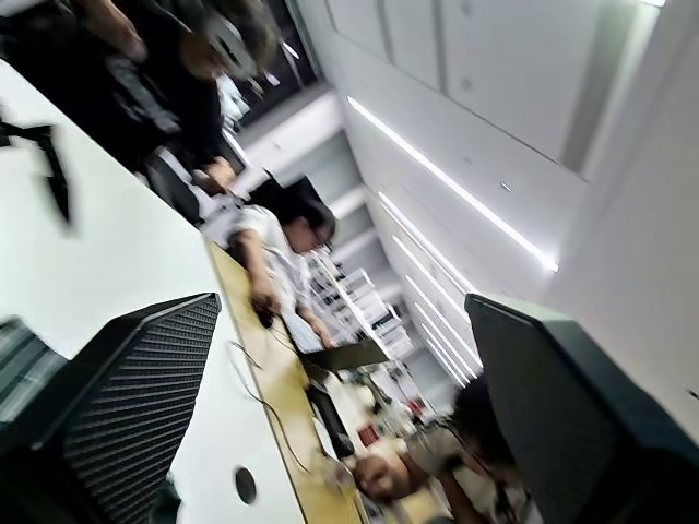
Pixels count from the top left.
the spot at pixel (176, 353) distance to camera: 0.08 m
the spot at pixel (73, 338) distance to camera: 0.33 m
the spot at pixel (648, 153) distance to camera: 1.81 m
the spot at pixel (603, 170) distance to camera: 2.09 m
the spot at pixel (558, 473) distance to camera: 0.06 m
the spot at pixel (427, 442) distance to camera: 0.99 m
